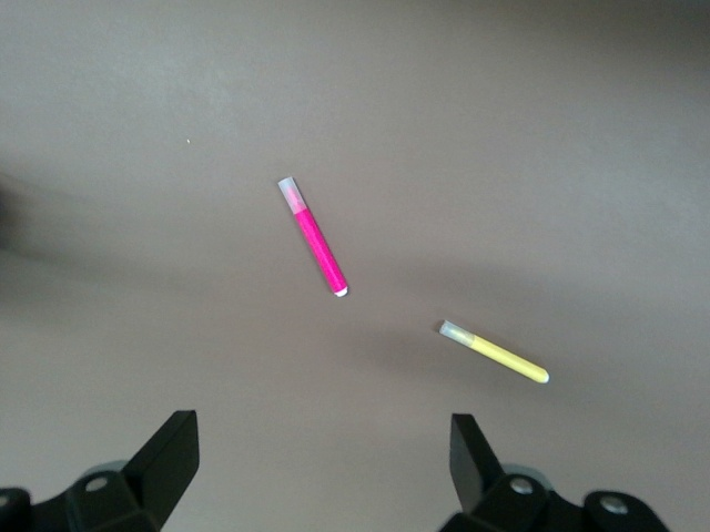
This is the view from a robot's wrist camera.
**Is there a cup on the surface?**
No, there is no cup in view.

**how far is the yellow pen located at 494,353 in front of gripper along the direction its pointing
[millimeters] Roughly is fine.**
293

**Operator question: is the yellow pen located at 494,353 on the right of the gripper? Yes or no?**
Yes

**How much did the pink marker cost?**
Can't tell from the photo.

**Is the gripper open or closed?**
It is open.

